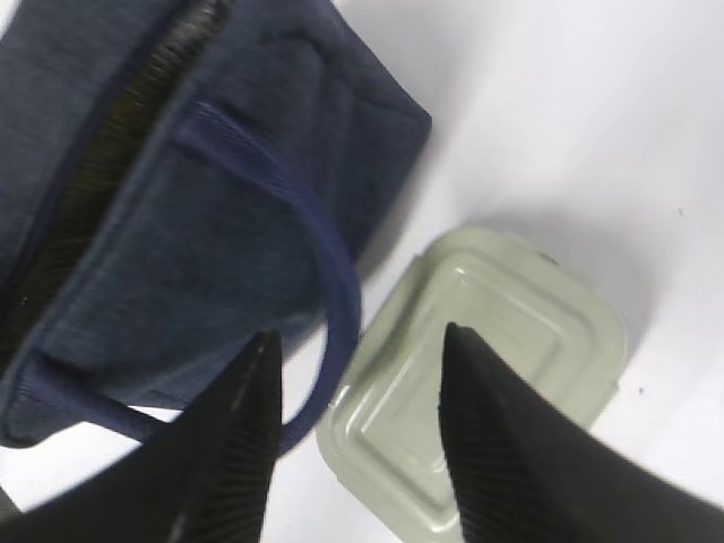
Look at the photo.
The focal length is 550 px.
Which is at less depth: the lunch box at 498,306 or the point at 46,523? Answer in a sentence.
Between the point at 46,523 and the lunch box at 498,306, the nearer to the camera turns out to be the point at 46,523.
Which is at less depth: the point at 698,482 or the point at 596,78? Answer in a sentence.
Between the point at 596,78 and the point at 698,482, the nearer to the camera turns out to be the point at 698,482.
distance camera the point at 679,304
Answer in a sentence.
In this image, the depth of the point at 679,304 is roughly 29.0cm.
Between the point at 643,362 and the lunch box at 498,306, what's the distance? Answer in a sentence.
distance from the point at 643,362 to the lunch box at 498,306 is roughly 8.9cm
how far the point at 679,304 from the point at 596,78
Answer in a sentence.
The distance from the point at 679,304 to the point at 596,78 is 14.0cm.
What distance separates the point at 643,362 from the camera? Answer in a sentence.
Relative to the camera, the point at 643,362 sits at a depth of 29.1cm.
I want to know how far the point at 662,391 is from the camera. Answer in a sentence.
The image puts the point at 662,391 at a depth of 28.4cm.
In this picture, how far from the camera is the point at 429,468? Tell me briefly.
The point at 429,468 lies at roughly 26.3cm from the camera.
